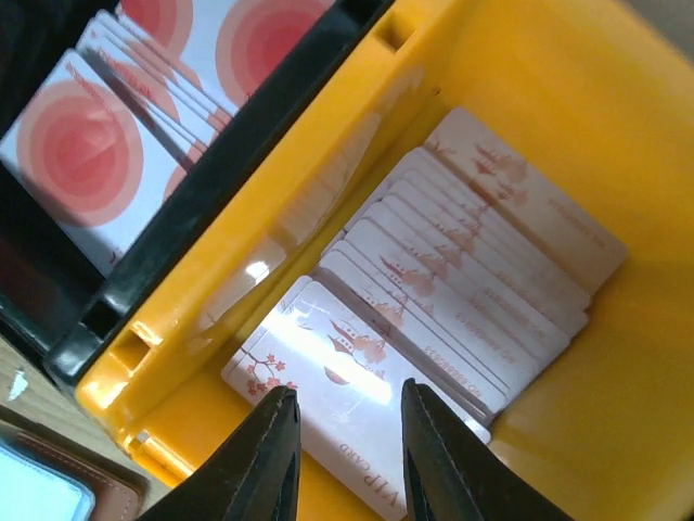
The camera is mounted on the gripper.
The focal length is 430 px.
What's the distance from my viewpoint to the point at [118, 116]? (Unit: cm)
15.7
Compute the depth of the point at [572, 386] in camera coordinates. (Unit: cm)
14.0
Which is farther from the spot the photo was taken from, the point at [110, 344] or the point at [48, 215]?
point at [48, 215]
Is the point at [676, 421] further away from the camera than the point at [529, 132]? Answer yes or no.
no
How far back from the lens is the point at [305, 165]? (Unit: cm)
8.8
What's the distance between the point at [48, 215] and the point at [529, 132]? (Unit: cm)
18.1
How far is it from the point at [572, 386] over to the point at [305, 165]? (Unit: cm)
11.6
